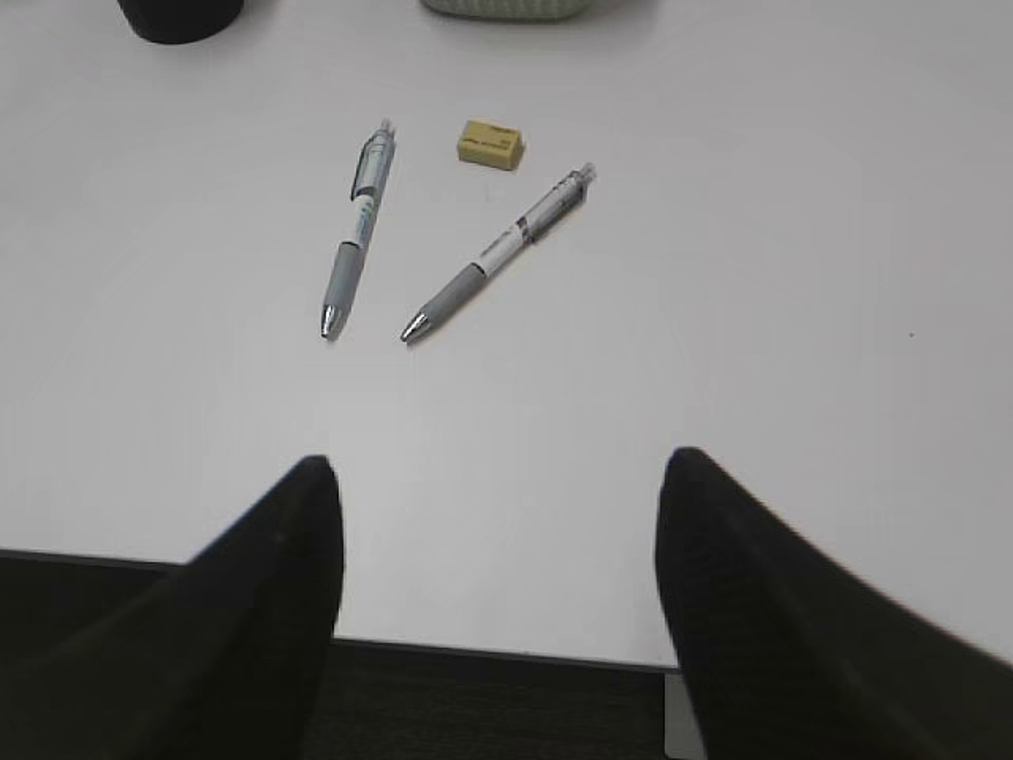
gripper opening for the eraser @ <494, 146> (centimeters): 2.3
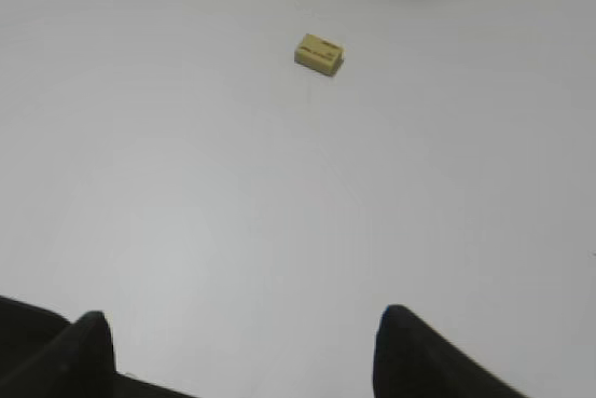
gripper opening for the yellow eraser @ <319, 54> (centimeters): 2.2
